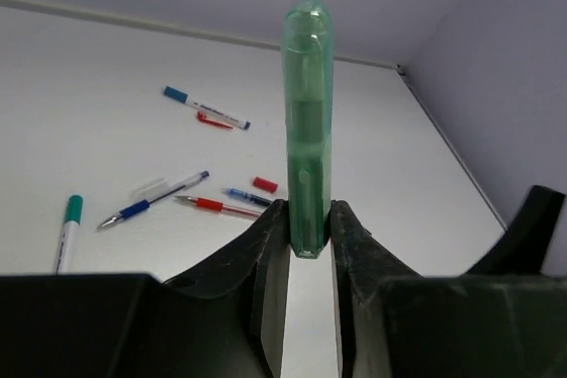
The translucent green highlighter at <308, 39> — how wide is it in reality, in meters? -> About 0.013 m, judging by the image.
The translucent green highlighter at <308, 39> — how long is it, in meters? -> Estimated 0.078 m.
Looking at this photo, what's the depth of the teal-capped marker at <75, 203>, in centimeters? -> It's 37.6 cm away.
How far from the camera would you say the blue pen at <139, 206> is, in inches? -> It's roughly 15.9 in from the lens.
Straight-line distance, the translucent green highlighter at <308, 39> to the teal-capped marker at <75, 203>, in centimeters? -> Just about 37.0 cm.
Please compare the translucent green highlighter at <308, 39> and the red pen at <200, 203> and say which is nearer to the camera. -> Looks like the translucent green highlighter.
